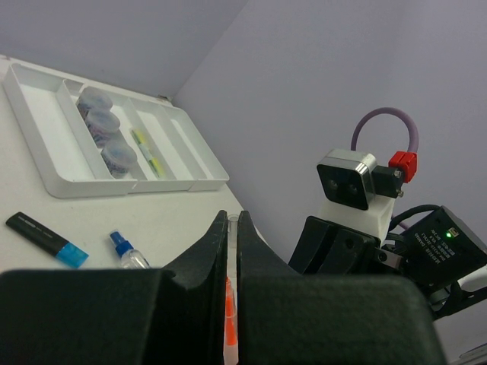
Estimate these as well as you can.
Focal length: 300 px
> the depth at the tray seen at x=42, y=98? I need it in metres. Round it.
It's 0.56 metres away.
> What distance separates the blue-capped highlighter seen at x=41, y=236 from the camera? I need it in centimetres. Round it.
Close to 38 centimetres.
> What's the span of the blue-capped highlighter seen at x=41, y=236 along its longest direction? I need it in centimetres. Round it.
About 10 centimetres.
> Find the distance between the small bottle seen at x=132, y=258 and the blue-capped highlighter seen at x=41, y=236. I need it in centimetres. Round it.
Estimated: 12 centimetres.
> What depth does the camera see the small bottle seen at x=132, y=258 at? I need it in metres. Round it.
0.44 metres.
